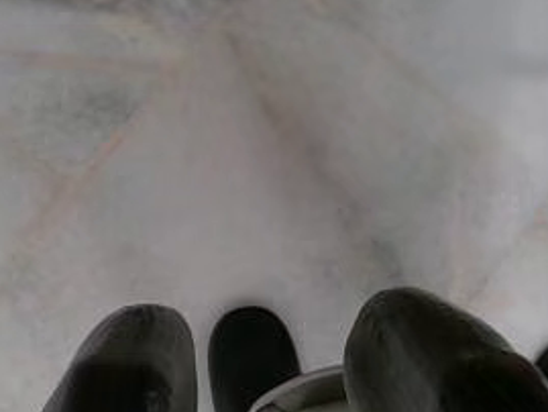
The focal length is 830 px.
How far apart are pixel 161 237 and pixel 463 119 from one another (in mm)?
269

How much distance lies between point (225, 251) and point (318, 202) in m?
0.087

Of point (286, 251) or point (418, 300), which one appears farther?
point (286, 251)

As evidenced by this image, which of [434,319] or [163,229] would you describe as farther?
[163,229]

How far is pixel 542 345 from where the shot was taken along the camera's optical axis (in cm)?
68.5

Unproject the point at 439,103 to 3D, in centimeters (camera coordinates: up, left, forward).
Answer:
(8.4, -13.7, 70.7)

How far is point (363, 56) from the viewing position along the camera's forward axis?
2.317ft

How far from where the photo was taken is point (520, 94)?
0.716m

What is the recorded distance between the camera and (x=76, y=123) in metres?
0.672

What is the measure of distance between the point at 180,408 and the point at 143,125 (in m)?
0.615

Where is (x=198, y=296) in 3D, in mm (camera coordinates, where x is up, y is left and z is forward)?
(-74, 60, 661)

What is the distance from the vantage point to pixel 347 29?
70.8 centimetres

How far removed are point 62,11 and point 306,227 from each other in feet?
0.883

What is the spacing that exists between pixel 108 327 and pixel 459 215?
0.629m

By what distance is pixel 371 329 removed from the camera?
0.320 feet

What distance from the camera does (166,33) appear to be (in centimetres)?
69.1

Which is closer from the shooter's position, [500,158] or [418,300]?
[418,300]

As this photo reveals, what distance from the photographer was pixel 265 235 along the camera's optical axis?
674mm

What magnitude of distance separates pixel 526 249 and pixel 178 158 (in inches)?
11.67

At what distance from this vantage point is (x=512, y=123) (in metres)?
0.711

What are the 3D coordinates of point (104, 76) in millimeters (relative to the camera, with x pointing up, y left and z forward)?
(105, 138, 680)
